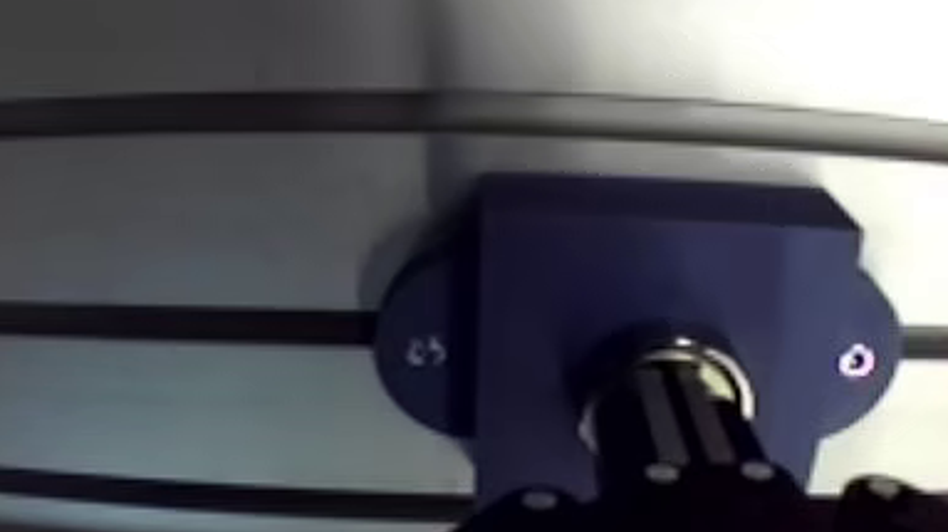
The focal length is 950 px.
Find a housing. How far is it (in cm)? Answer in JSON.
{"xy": [654, 251], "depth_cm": 18.1}
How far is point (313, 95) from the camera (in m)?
0.193
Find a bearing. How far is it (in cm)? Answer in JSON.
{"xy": [701, 355], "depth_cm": 18.0}
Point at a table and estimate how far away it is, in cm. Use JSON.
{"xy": [73, 214], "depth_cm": 19.9}
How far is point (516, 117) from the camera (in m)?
0.194
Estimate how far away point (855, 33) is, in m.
0.181
